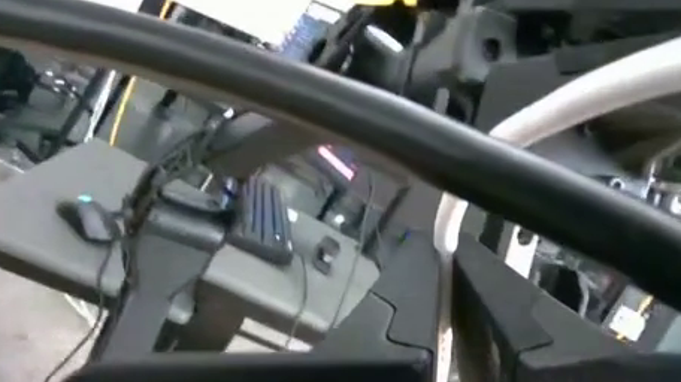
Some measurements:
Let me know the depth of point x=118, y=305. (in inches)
17.8
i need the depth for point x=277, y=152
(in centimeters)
38.0
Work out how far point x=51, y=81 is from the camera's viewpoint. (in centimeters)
312.2
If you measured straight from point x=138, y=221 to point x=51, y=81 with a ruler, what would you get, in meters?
3.191
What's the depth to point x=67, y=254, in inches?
30.2
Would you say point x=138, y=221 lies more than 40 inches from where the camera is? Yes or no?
No
